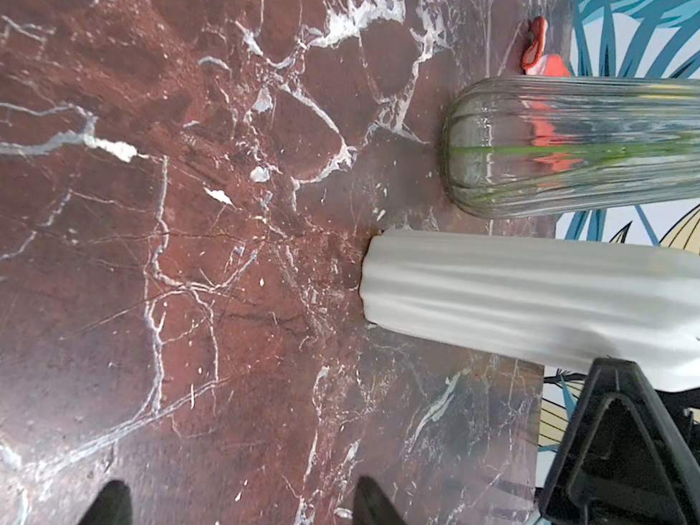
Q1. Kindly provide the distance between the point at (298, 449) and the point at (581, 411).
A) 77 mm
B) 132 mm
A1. B

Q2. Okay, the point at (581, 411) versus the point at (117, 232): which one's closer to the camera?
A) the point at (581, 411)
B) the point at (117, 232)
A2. B

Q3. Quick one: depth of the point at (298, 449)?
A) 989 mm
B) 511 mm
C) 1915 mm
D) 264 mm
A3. D

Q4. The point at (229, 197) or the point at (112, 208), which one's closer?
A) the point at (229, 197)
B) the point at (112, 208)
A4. B

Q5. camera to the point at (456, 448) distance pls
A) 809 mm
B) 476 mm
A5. B

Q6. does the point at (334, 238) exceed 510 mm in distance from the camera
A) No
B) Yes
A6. A

